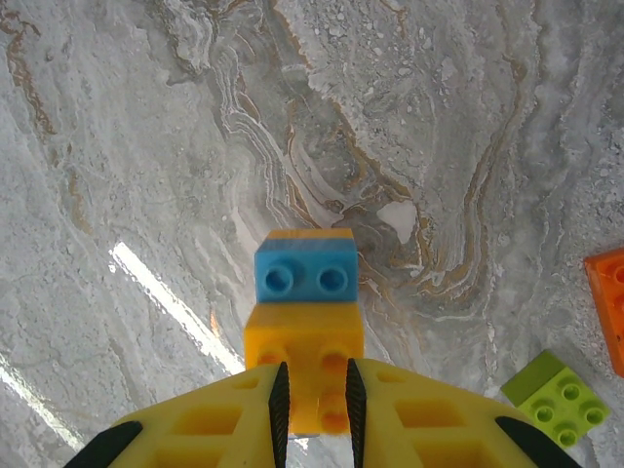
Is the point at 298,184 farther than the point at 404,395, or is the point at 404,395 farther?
the point at 298,184

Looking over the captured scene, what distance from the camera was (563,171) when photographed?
0.613 feet

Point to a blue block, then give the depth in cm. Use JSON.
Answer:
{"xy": [303, 292], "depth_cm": 13.0}

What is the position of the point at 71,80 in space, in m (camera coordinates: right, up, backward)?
(-0.124, 0.079, -0.193)

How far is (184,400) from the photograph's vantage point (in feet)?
0.234

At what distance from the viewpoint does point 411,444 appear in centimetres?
5.6

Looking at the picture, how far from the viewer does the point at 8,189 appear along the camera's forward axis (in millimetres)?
200

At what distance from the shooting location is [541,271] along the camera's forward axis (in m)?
0.192

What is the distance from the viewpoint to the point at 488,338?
197 mm

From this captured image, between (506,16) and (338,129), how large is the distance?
0.096 metres

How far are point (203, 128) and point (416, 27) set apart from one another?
0.380ft

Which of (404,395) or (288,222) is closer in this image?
(404,395)

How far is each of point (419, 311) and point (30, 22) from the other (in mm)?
247

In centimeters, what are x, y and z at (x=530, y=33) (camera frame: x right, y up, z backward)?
(10.4, 9.6, -18.1)

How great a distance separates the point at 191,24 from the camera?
0.187 meters

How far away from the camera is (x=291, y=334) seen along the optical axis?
11.4cm

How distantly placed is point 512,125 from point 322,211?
102mm

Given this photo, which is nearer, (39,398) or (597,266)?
(597,266)
